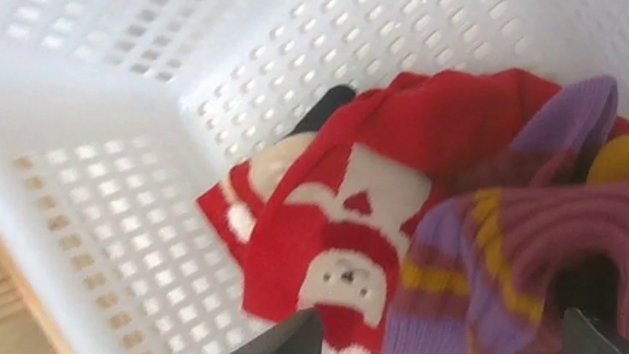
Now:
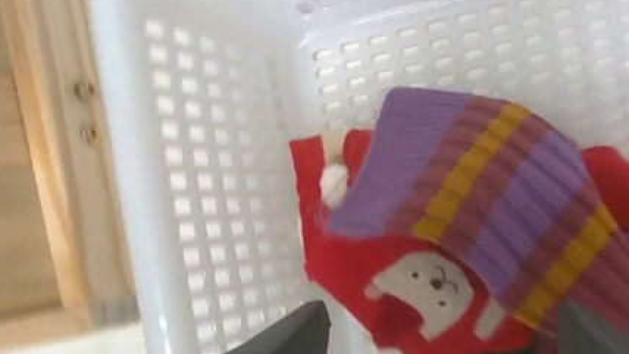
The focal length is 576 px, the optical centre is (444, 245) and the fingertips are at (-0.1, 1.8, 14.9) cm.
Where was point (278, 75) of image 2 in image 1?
[173, 144]
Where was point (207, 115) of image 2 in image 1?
[108, 210]
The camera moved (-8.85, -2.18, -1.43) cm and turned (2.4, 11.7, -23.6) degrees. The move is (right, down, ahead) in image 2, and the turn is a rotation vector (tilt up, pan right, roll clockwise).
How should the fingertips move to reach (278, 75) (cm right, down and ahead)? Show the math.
Same point in image 1: (173, 144)
Lens distortion: small
With the camera's turn undone = (173, 144) rotated by (-2.4, -11.7, 23.6) degrees = (88, 22)
Shift in x = 88 - 278 = -190 px
Pixels from centre = 88 - 444 = -356 px
Depth = (focal length · move right - pixels from centre · move ahead) / shift = (576 · (-8.85) - (-356) · (-1.43)) / (-190) = (-5097.6 - 509.08) / (-190) = -5606.68 / (-190) = 29.5 cm
Right of the camera = (x - centre x) · depth / focal length = (278 - 444) · 29.5 / 576 = -8.5 cm
Down from the camera = (y - centre y) · depth / focal length = (75 - 245) · 29.5 / 576 = -8.7 cm
Offset = (right, down, depth) - fingertips = (-8.5, -8.7, 29.5) - (-0.1, 1.8, 14.9) = (-8.4, -10.5, 14.6) cm
Is that point where the fingertips would close? no
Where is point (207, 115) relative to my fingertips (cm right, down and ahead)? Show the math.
Same point in image 1: (108, 210)
Lens distortion: small
With the camera's turn undone = (108, 210) rotated by (-2.4, -11.7, 23.6) degrees = (-20, 53)
Shift in x = -20 - 207 = -227 px
Pixels from centre = -20 - 444 = -464 px
Depth = (focal length · move right - pixels from centre · move ahead) / shift = (576 · (-8.85) - (-464) · (-1.43)) / (-227) = (-5097.6 - 663.52) / (-227) = -5761.12 / (-227) = 25.4 cm
Right of the camera = (x - centre x) · depth / focal length = (207 - 444) · 25.4 / 576 = -10.5 cm
Down from the camera = (y - centre y) · depth / focal length = (115 - 245) · 25.4 / 576 = -5.7 cm
Offset = (right, down, depth) - fingertips = (-10.5, -5.7, 25.4) - (-0.1, 1.8, 14.9) = (-10.4, -7.5, 10.5) cm
Is that point where the fingertips would close? no
